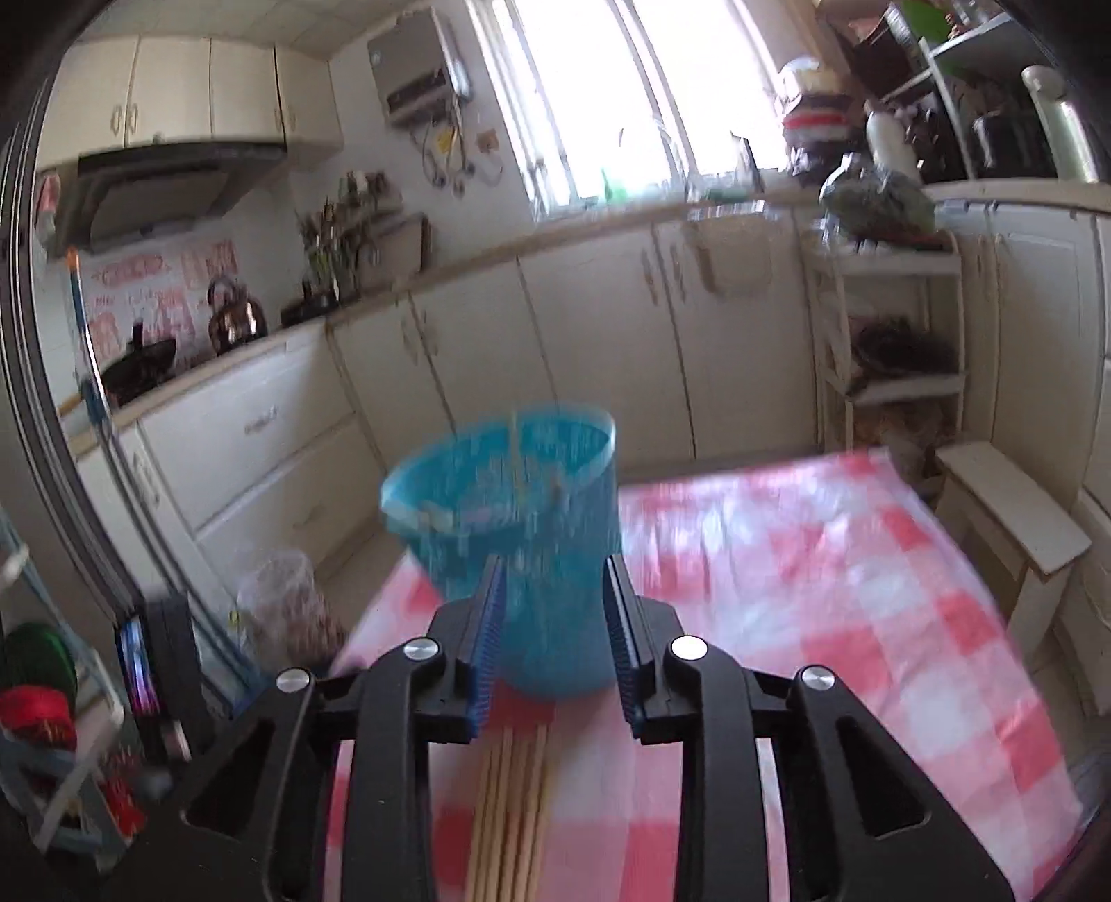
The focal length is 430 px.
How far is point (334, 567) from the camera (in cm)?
128.0
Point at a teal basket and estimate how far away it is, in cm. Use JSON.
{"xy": [561, 527], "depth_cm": 19.7}
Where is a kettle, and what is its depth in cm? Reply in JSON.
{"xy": [237, 320], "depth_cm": 115.2}
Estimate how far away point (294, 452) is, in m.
1.179
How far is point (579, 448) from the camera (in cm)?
28.0
